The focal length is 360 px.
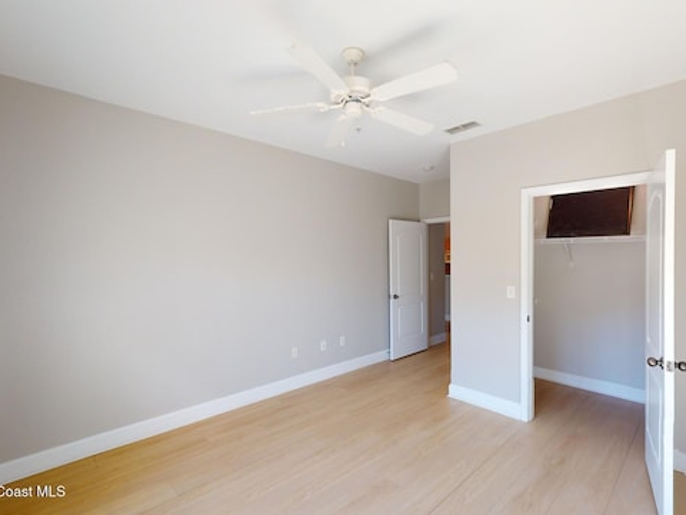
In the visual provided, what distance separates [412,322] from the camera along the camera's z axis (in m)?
5.31

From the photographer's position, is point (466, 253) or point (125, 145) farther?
point (466, 253)

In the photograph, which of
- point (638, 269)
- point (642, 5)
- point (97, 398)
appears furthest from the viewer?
point (638, 269)

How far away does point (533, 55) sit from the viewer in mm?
2079

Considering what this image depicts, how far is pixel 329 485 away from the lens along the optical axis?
2.35 meters

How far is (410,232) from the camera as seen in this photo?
207 inches

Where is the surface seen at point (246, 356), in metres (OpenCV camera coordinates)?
(-0.96, 1.00, 3.65)

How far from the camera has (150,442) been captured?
295 centimetres

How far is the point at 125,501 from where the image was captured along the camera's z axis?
2257 millimetres

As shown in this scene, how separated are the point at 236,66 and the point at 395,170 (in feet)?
9.40

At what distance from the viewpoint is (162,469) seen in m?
2.57

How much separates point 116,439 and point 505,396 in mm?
3295

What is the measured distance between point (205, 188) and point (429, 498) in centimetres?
302

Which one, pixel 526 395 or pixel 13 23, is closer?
pixel 13 23

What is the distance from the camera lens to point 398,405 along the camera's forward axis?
353 centimetres

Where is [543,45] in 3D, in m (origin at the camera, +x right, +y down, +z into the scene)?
(1.14, -1.20, 1.97)

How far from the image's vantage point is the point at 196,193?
10.9 feet

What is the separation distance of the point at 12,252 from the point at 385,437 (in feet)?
9.81

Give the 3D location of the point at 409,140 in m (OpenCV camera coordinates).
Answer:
(0.68, -1.18, 3.60)

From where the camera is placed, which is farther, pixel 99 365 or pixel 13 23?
pixel 99 365

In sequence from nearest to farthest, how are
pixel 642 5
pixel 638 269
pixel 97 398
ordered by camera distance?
1. pixel 642 5
2. pixel 97 398
3. pixel 638 269

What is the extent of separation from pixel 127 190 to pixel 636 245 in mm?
4732

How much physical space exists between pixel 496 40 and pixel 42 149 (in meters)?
3.04
